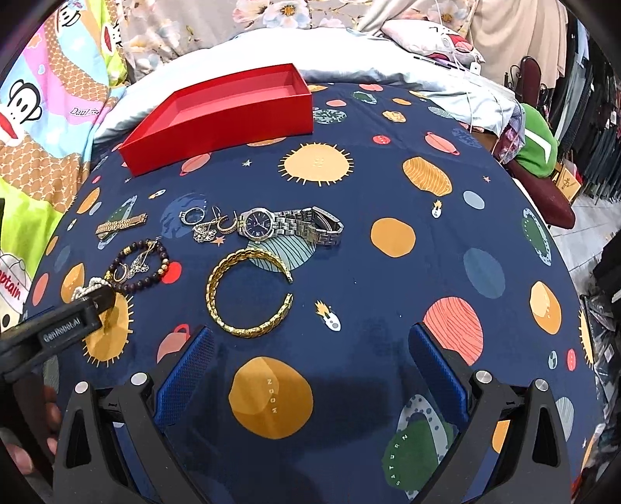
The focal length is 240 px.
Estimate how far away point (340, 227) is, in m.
0.162
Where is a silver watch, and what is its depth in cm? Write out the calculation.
Pixel: (318, 226)
Edges: (237, 221), (343, 227)
Apparent size = √((343 - 237)² + (227 - 221)²) = 106 px
True size ≈ 7.6 cm
Depth = focal length · true size / apparent size = 240 · 7.6 / 106 = 17.2 cm
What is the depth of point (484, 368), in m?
0.111
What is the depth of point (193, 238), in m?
0.177
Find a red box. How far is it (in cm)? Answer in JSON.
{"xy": [259, 104], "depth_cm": 20.5}
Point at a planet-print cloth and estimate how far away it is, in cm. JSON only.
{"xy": [322, 408], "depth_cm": 11.0}
